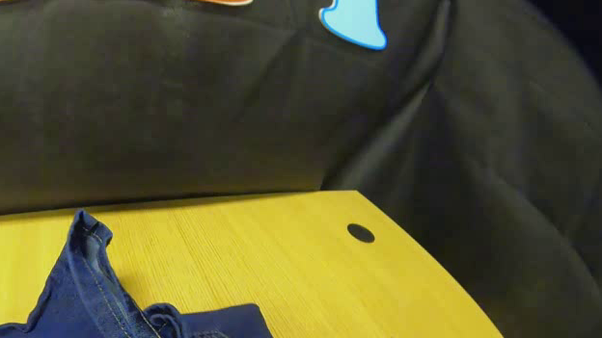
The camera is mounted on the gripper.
In camera coordinates, the spot at pixel (319, 62) has a depth of 469 mm.
The Euclidean distance from the spot at pixel (200, 22) to the spot at pixel (116, 12) measures 96 mm.
From the viewpoint of this photo, the spot at pixel (69, 60) is 247 mm away.
The spot at pixel (221, 12) sits 327 mm from the camera.
The spot at pixel (116, 12) sits 255 mm from the camera.
The Euclidean distance from the spot at pixel (319, 62) to the spot at pixel (69, 60) measures 347 mm.
The Euclidean distance from the spot at pixel (221, 12) to the spot at pixel (106, 94) measures 180 mm.
The image puts the spot at pixel (177, 102) at a depth of 354 mm.
